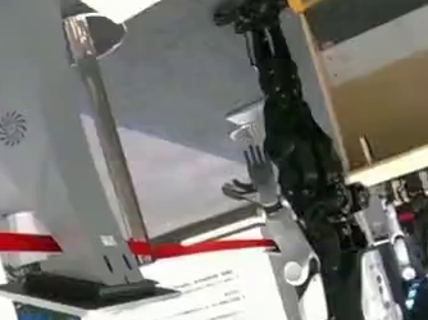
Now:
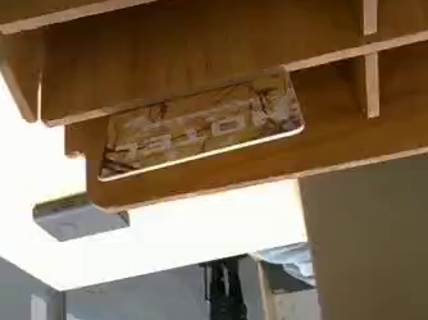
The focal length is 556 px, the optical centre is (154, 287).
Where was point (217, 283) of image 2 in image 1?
[260, 45]
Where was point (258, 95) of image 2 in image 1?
out of view
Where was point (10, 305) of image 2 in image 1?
[60, 113]
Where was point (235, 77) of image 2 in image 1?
out of view
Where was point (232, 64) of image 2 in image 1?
out of view
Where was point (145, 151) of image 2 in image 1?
out of view
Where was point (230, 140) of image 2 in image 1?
out of view
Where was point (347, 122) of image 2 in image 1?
out of view
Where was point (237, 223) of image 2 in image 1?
out of view
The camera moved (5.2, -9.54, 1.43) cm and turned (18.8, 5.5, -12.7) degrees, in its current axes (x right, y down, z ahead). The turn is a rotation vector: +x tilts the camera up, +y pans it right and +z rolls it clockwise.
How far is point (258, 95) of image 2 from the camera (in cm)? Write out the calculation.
Same point in image 1: out of view, so can't triangulate
Depth by eye ~ 14.9 cm
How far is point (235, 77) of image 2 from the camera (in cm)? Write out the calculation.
Same point in image 1: out of view, so can't triangulate
Depth by eye ~ 15.5 cm
